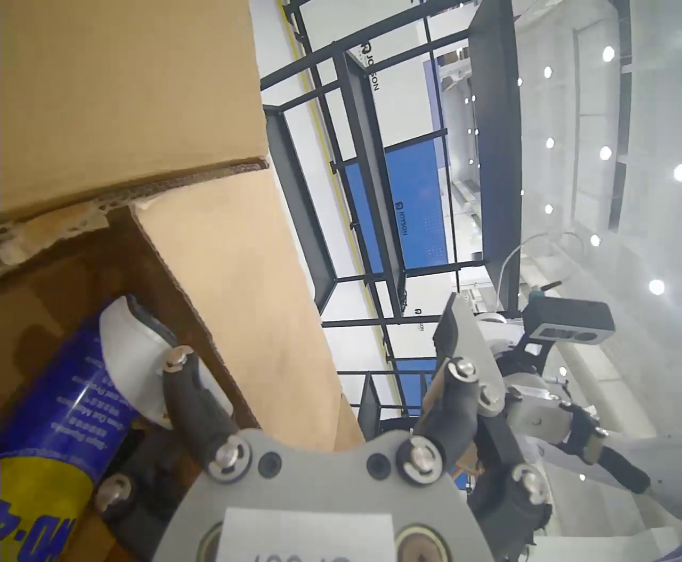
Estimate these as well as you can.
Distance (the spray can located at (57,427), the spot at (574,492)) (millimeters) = 4952
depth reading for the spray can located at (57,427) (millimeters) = 124
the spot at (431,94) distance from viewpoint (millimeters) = 2146
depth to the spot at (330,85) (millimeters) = 842
